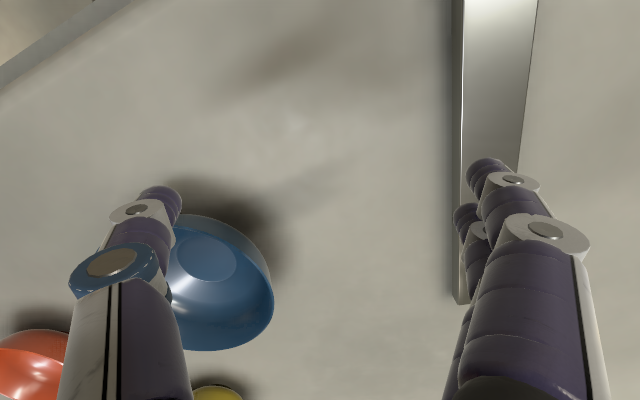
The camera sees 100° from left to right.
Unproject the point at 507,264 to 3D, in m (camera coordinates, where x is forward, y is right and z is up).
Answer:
(0.060, 0.042, -0.014)

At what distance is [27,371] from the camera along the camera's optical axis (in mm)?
385

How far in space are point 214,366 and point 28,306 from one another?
0.851 feet

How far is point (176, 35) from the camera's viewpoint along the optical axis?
20.4 cm

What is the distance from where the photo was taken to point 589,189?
26.2 centimetres

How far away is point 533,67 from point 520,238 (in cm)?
22.0

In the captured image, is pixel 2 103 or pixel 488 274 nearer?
pixel 488 274

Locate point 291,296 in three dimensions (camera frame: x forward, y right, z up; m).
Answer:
(0.339, -0.036, -0.123)

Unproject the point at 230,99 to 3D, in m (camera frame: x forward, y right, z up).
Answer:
(0.225, -0.076, 0.085)

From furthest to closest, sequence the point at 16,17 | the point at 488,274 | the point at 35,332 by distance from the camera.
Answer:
the point at 16,17 → the point at 35,332 → the point at 488,274

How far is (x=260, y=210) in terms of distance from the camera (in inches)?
10.95

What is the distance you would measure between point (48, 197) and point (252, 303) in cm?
23.7

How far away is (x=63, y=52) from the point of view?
0.706 feet

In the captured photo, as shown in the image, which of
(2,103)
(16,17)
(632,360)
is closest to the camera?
(2,103)

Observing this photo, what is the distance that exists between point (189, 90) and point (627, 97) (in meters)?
0.36

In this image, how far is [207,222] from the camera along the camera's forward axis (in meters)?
0.24

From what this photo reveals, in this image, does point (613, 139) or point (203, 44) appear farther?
point (613, 139)

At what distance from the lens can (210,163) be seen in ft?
0.83

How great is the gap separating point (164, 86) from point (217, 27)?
66 millimetres

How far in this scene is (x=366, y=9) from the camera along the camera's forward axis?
0.19 meters

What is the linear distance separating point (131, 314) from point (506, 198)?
10.9 centimetres

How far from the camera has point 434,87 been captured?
21.9 cm

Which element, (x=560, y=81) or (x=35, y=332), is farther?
(x=35, y=332)
